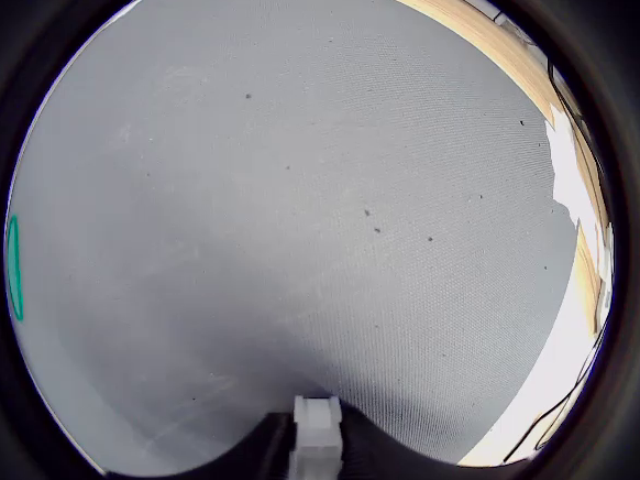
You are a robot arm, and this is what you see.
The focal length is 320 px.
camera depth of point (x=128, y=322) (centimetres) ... 7.2
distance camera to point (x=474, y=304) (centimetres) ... 7.6
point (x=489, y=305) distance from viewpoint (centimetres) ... 7.6
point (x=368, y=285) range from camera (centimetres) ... 7.5
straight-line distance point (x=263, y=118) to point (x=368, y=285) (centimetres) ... 5.1
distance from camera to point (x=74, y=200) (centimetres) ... 7.3
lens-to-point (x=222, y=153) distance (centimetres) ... 7.5
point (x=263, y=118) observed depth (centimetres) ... 7.6
